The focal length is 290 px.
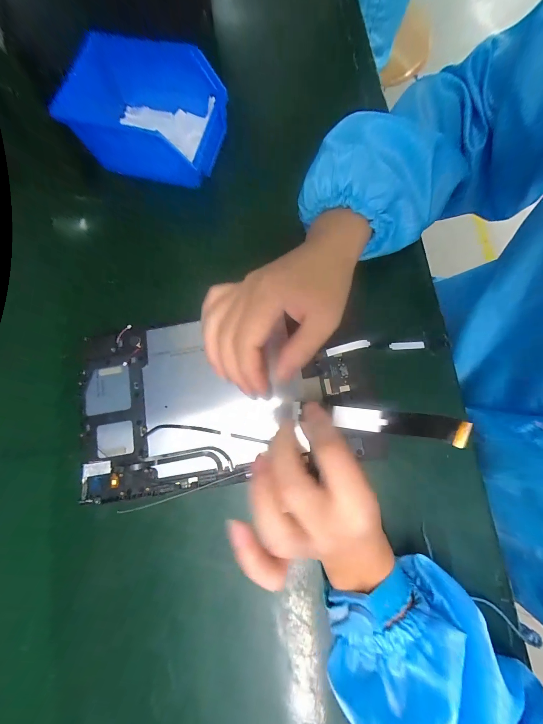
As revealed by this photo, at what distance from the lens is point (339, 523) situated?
15.7 cm

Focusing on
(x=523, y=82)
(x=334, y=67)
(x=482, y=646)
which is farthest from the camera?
(x=334, y=67)

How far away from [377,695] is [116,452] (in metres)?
0.250

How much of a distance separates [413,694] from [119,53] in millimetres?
577

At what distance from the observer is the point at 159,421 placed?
25.4cm

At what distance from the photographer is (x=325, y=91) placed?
0.392 meters

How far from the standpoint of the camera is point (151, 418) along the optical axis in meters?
0.255

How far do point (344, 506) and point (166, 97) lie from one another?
0.439 metres

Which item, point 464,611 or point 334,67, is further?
point 334,67

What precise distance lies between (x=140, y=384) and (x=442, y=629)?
0.283 metres

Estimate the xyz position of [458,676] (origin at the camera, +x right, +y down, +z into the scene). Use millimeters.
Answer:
(109, 183, 167)

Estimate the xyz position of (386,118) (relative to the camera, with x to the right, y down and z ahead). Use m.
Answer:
(0.092, -0.195, 0.231)

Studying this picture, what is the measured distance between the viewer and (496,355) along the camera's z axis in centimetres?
25.7

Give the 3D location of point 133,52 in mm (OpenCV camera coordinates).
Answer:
(-139, -311, 289)

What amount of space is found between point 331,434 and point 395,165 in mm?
216

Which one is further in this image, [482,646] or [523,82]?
[523,82]

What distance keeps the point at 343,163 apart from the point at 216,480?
0.273m

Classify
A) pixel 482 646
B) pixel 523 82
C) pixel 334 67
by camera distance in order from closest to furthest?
pixel 482 646 < pixel 523 82 < pixel 334 67

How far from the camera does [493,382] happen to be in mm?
259

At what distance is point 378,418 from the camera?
0.605 feet

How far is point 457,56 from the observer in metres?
1.725

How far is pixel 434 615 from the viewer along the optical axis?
18.9 centimetres

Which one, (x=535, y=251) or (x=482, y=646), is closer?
(x=482, y=646)
